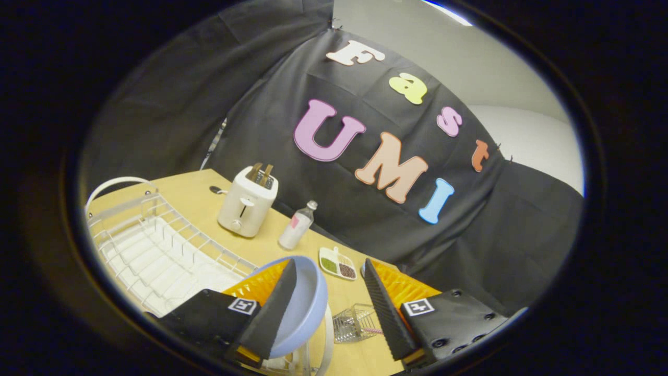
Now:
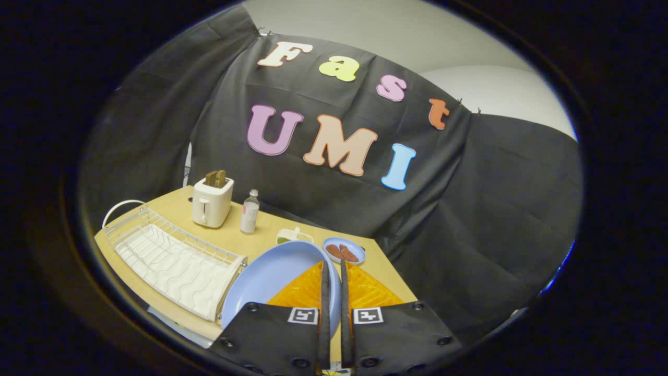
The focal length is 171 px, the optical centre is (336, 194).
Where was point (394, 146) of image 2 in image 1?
[438, 180]
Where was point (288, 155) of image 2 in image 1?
[337, 166]
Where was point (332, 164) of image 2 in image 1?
[380, 186]
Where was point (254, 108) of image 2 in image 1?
[312, 103]
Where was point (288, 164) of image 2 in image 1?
[334, 175]
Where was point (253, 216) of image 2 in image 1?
[303, 232]
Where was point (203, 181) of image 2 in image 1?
[245, 174]
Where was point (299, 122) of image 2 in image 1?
[360, 133]
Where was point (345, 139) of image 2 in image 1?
[400, 163]
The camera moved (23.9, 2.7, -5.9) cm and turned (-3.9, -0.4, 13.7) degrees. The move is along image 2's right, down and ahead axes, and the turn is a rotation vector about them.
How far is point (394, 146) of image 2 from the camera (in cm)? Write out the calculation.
Same point in image 1: (438, 180)
Lens distortion: too large to triangulate
Depth ≈ 97.2 cm
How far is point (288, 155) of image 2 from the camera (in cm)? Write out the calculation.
Same point in image 1: (337, 166)
Lens distortion: too large to triangulate
Depth ≈ 90.7 cm
